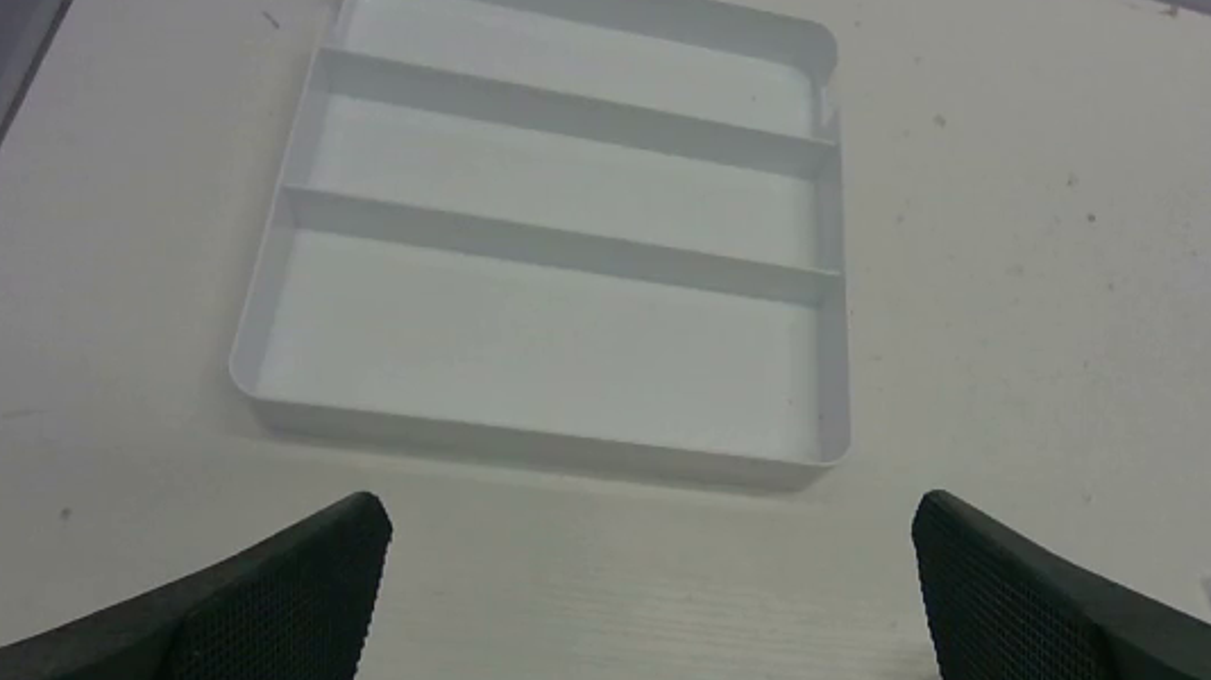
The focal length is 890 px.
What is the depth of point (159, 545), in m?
0.35
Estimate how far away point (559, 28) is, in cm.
48.7
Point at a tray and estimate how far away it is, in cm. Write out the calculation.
Position in the image: (554, 243)
Edges: (281, 168), (842, 289)
Span in the image = √((842 − 281)² + (289 − 168)²) = 574 px
Real span ≈ 26.9 cm
Depth = focal length × real span / span in the image = 890 × 26.9 / 574 = 41.7 cm
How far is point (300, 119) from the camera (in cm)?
40.6
